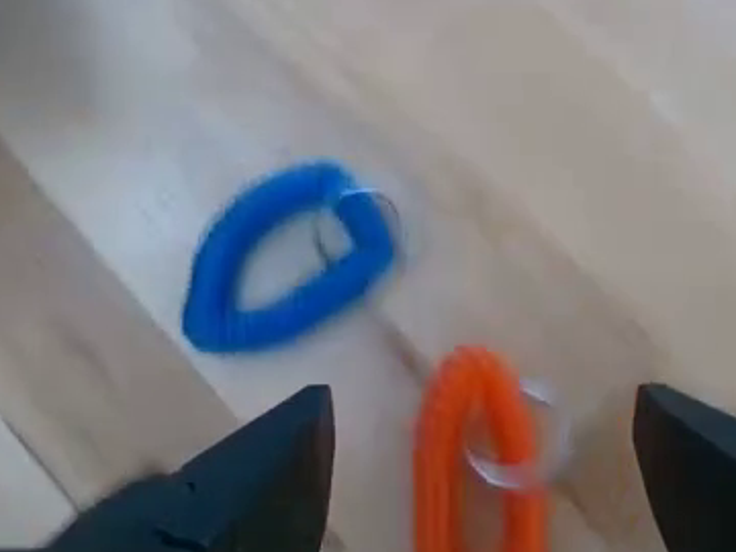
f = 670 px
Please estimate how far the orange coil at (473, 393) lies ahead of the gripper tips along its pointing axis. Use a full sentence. The fingertips would draw even with the orange coil at (473, 393) after a forward move of 38 mm.
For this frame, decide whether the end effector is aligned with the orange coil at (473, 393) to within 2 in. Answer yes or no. yes
